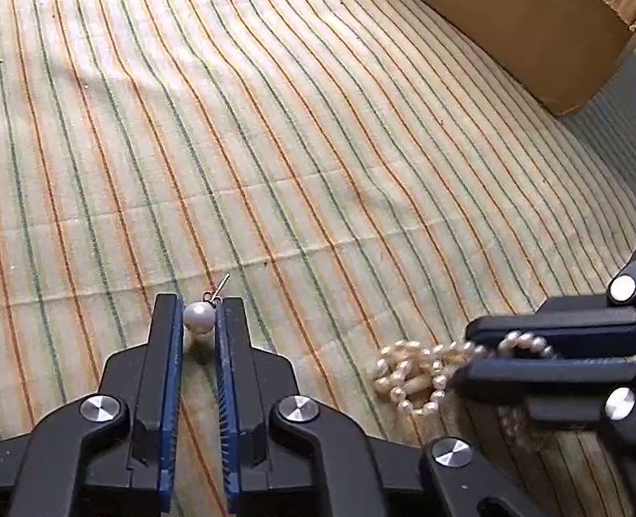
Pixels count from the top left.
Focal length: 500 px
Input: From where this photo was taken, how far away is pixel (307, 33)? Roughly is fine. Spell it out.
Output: Twenty centimetres
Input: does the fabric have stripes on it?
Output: yes, it does
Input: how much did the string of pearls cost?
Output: Can't tell the price of the pearls from a photo.
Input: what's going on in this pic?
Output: Two black grippers are over a striped cloth, one with a pearl earring between its jaws and the other with a string of pearls, with a bit of brown cardboard at the top right.
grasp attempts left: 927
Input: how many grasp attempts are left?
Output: 927 grasp attempts
